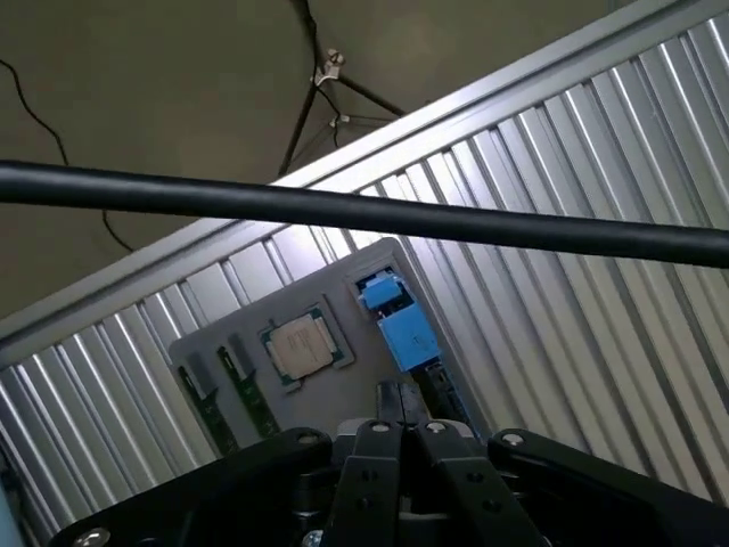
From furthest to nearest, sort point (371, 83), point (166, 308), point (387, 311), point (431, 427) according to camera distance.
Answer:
point (371, 83)
point (166, 308)
point (387, 311)
point (431, 427)

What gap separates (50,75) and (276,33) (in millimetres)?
642

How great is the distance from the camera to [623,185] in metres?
0.353

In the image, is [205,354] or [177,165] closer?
[205,354]

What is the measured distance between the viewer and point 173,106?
1214mm

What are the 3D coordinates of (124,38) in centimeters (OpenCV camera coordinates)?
(-65.8, -66.0, 121.8)

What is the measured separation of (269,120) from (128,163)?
0.409 m

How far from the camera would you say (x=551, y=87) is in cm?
35.1

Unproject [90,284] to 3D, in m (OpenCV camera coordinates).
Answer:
(-0.227, 0.005, 0.368)

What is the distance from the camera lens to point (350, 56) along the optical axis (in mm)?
1194

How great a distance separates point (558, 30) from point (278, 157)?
0.819m

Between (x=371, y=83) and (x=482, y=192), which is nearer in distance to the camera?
(x=482, y=192)

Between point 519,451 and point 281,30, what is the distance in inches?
52.31

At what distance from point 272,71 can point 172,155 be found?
1.166ft

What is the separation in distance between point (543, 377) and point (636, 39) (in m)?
0.278

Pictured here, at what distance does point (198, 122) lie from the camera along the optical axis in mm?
1211

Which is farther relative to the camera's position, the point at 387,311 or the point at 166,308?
the point at 166,308

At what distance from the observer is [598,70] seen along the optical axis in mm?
350

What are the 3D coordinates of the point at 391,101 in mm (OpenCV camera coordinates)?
(72, -471, 1195)

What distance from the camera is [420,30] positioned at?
3.901ft

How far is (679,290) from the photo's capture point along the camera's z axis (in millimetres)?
357

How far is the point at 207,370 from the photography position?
36.0cm

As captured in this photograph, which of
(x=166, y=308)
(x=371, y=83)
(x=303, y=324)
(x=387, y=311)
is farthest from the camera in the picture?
(x=371, y=83)
